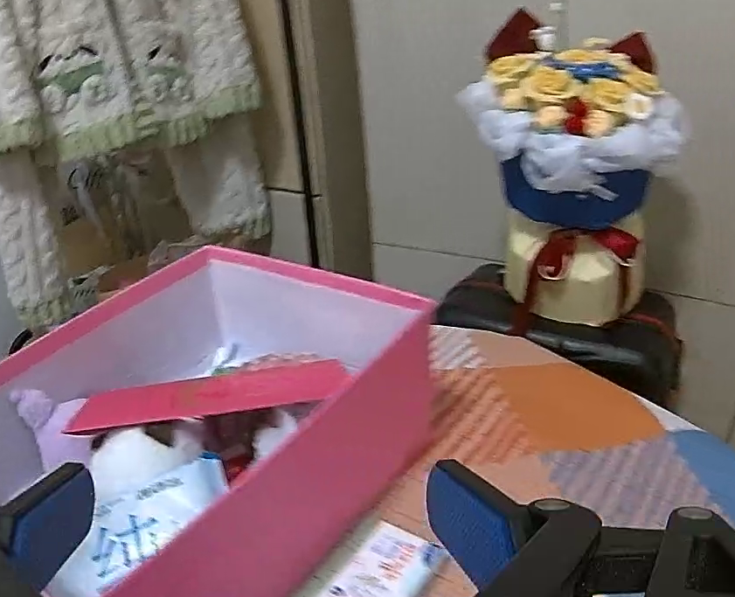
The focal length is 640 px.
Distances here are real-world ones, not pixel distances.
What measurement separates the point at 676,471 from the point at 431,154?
753 mm

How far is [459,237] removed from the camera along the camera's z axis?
1124mm

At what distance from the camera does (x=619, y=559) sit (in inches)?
3.34

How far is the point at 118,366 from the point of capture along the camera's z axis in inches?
18.19

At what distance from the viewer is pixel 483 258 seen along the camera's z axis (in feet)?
3.67

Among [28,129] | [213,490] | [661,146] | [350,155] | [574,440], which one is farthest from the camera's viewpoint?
[350,155]

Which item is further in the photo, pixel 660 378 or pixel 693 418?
pixel 693 418

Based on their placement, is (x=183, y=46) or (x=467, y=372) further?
(x=183, y=46)

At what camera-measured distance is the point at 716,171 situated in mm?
864

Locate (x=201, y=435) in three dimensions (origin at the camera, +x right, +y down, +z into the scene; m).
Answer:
(-0.099, 0.083, 0.379)

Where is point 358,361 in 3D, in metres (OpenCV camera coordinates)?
(-0.006, 0.046, 0.474)

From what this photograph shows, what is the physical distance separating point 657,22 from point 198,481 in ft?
2.82

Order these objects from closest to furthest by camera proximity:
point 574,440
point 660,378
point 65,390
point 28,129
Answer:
point 65,390 < point 574,440 < point 660,378 < point 28,129

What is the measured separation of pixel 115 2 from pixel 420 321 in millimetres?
937

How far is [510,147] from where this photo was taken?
717 mm

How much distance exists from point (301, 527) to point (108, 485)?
0.12 meters

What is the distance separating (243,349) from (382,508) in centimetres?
19.9

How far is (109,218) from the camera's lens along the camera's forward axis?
1634 mm

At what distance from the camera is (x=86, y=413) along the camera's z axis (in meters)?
0.38

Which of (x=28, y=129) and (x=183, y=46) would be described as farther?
(x=183, y=46)

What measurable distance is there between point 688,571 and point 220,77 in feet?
3.99

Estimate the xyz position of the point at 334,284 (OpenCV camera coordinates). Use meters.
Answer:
(-0.023, -0.010, 0.455)

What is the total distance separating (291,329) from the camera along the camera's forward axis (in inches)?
19.65
